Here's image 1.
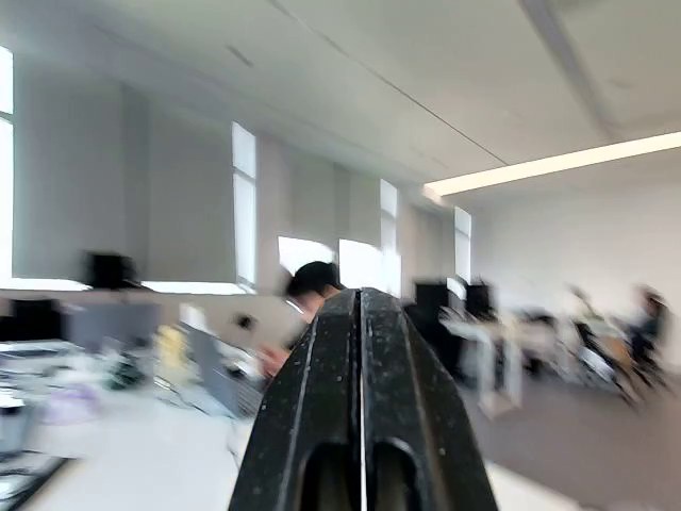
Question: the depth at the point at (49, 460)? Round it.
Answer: Approximately 24 in

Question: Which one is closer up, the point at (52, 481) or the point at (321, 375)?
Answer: The point at (321, 375)

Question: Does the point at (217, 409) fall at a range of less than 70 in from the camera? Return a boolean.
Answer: True

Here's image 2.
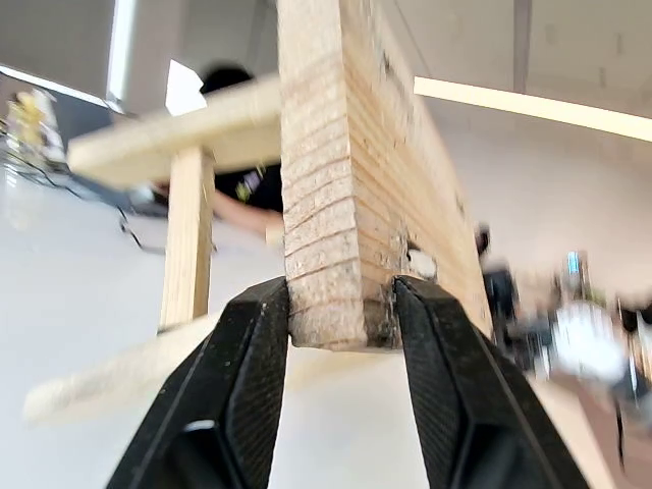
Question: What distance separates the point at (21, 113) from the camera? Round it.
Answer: Approximately 31 in

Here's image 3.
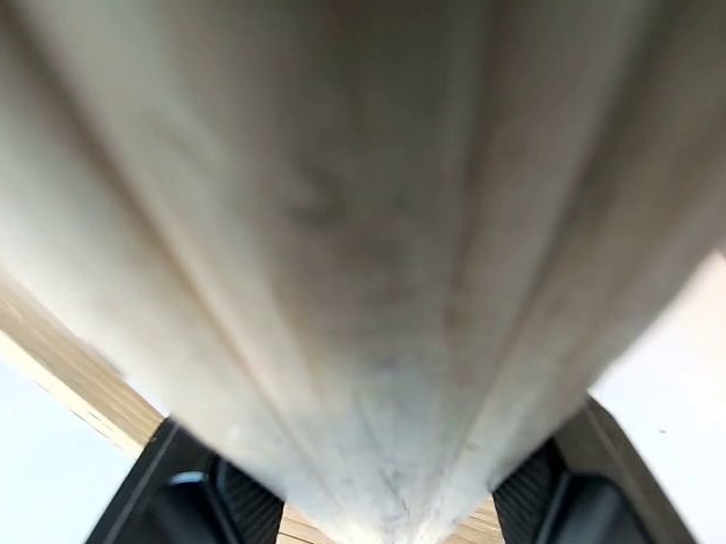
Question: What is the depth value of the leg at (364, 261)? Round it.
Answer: Approximately 2 in

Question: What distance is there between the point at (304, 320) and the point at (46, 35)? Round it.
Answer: Approximately 2 in

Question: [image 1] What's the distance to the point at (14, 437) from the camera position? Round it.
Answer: Approximately 25 in

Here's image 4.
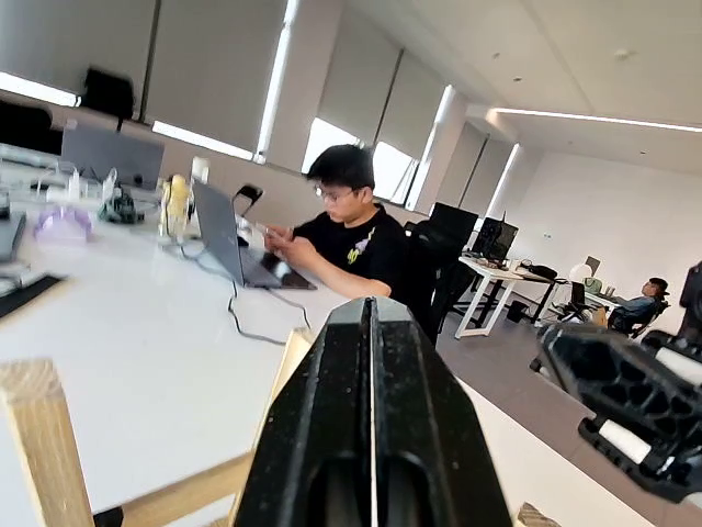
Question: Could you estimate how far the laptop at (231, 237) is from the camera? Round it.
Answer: Approximately 32 in

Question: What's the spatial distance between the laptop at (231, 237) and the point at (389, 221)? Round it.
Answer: Approximately 22 in

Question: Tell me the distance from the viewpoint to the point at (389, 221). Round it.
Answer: Approximately 47 in

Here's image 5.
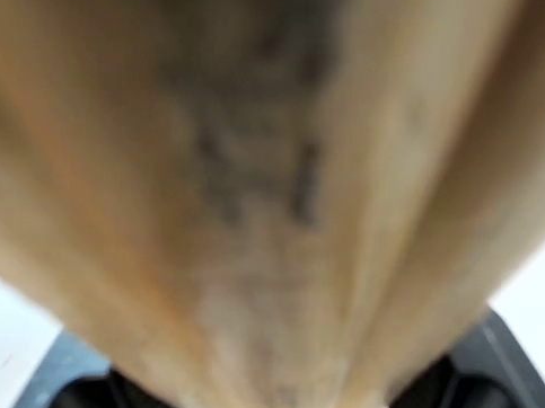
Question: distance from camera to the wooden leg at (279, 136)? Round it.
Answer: Approximately 2 in

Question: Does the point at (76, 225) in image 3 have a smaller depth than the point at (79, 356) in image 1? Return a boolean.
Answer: True

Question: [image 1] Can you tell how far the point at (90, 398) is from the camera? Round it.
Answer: Approximately 32 in

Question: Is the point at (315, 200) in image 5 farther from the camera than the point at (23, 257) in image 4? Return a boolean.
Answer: False

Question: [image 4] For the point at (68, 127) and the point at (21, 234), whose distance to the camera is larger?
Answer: The point at (68, 127)

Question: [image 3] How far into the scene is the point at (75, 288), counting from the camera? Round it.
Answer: Approximately 2 in

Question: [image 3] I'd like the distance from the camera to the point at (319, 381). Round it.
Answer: Approximately 2 in

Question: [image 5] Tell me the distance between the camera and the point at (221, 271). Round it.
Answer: Approximately 2 in

